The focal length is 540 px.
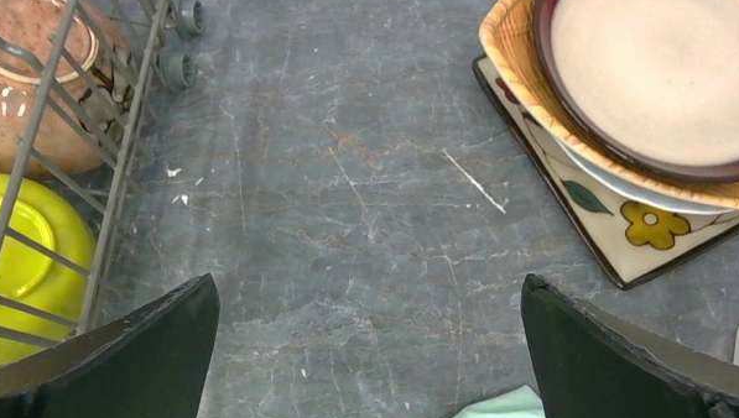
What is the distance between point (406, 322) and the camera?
0.372m

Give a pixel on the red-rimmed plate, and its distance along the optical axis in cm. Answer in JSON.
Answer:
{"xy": [675, 52], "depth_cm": 37.0}

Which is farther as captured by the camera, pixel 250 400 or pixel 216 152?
pixel 216 152

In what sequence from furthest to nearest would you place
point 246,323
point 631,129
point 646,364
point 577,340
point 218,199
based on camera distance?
point 218,199
point 246,323
point 631,129
point 577,340
point 646,364

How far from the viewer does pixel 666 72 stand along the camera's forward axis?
364 millimetres

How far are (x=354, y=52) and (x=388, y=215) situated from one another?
5.86 inches

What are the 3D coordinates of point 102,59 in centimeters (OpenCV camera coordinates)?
(-16.2, -9.0, 32.8)

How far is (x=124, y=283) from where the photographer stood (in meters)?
0.382

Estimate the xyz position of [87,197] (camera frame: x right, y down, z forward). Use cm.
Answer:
(-15.9, -0.6, 30.2)

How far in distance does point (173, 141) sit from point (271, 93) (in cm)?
8.6

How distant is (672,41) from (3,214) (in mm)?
413

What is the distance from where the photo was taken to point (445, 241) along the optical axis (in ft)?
1.291

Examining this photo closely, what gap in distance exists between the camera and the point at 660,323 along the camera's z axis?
0.371 metres

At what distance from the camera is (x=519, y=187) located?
0.409 m

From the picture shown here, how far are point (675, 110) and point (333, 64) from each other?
25.8 centimetres

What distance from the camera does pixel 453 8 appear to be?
470 mm

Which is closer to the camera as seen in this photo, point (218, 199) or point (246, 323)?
point (246, 323)

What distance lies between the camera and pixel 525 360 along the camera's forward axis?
0.362 m
